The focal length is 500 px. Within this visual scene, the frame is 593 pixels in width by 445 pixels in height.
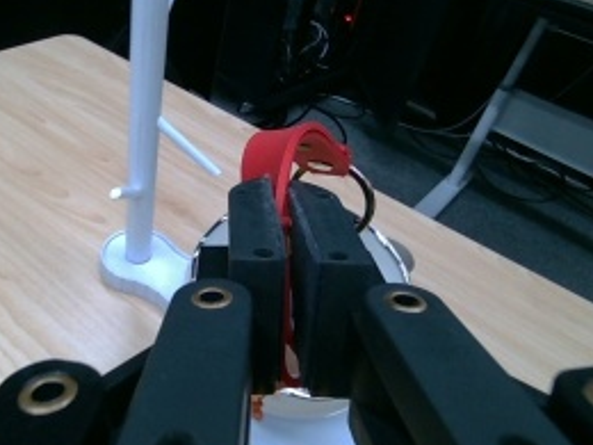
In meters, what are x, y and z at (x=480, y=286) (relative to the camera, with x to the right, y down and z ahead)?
(0.160, 0.056, 0.461)

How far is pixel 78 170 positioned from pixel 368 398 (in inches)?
17.56

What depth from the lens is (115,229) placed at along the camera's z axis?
0.41 metres

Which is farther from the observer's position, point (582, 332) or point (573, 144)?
point (573, 144)

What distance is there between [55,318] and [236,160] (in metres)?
0.25

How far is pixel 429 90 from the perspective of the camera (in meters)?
2.00

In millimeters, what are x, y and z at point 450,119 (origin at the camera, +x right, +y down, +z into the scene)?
(588, -399, 1982)

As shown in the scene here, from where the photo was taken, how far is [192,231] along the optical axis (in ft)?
1.41

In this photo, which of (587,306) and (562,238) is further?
(562,238)

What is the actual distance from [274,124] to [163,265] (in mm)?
1506

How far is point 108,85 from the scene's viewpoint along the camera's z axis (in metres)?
0.58

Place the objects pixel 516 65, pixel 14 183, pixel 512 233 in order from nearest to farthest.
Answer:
pixel 14 183
pixel 516 65
pixel 512 233

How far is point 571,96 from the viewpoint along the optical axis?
1.57 meters

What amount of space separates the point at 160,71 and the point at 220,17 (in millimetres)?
1488

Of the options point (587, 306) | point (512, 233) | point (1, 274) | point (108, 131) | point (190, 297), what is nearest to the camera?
point (190, 297)

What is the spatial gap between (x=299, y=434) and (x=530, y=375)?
19.9 centimetres

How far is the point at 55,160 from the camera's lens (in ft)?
1.51

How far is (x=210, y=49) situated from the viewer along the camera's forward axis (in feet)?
5.50

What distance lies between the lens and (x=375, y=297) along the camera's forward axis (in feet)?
0.25

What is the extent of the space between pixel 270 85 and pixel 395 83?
48.1 centimetres

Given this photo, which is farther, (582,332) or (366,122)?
(366,122)

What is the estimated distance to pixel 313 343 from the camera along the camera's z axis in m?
0.08

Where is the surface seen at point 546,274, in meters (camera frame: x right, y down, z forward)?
(0.747, 0.156, 1.596)
